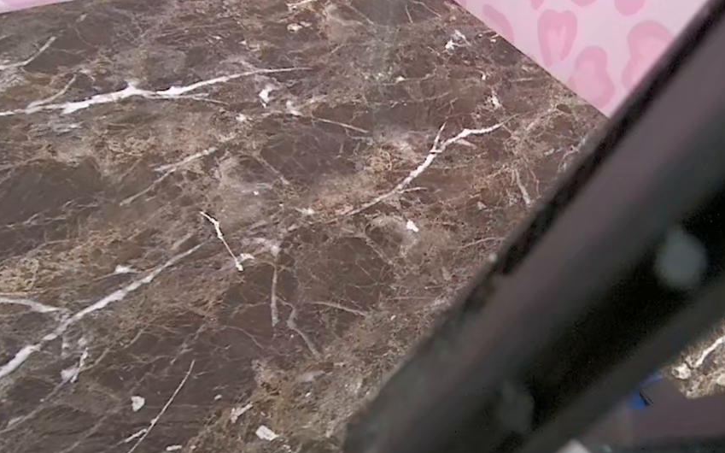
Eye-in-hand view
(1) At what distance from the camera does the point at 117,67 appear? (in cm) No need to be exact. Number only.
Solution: 53
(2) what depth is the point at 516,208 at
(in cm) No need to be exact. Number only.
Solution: 48
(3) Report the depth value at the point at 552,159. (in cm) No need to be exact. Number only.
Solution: 53
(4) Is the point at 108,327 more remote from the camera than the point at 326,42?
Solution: Nope
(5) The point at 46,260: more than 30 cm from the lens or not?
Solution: Yep
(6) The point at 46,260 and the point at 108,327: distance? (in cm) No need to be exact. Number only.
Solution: 6
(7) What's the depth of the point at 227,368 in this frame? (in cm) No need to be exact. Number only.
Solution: 35
